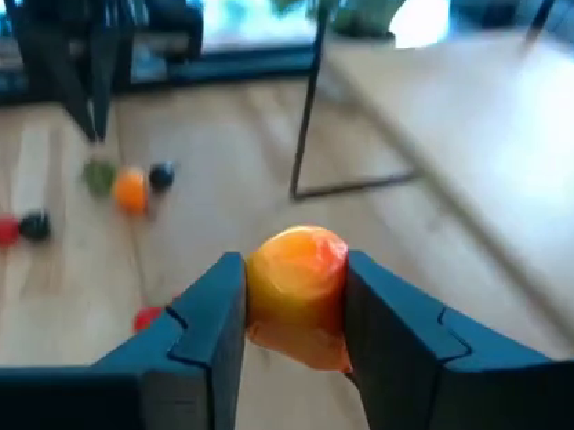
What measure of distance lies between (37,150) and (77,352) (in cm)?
24.4

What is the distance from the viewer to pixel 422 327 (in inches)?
2.80

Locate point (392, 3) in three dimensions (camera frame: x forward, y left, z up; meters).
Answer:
(0.413, -0.097, 0.196)

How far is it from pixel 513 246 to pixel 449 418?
5.98 inches

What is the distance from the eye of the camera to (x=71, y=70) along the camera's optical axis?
0.943 feet

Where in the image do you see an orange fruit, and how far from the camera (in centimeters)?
[298,281], 9.7 centimeters

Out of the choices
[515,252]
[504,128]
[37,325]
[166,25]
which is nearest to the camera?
[515,252]

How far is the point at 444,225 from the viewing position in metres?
0.417

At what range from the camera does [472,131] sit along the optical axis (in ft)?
0.843

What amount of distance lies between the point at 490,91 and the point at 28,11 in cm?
30.9

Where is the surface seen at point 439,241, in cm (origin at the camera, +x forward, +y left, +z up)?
(40.0, -13.2, -2.3)

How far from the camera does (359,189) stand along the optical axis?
17.36 inches

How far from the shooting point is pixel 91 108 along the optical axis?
0.294m

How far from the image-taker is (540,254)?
191mm

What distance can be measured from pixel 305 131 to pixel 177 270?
0.153 metres

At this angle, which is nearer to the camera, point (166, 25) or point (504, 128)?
point (504, 128)

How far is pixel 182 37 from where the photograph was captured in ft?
1.116

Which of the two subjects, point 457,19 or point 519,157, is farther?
point 457,19
